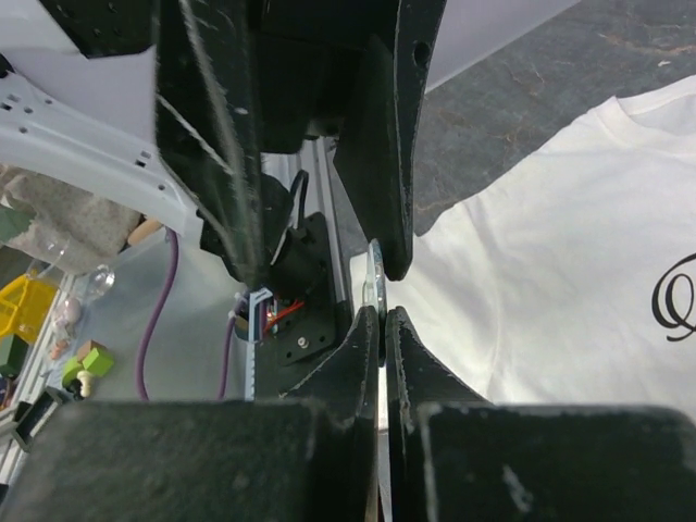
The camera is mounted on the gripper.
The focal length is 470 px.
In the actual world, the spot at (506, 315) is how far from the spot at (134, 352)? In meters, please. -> Around 0.500 m
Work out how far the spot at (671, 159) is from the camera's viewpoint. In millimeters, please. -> Around 369 mm
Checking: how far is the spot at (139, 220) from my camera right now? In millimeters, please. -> Around 876 mm
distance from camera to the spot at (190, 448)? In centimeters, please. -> Around 3.3 cm
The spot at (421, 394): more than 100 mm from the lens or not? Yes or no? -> No
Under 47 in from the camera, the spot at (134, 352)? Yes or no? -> Yes
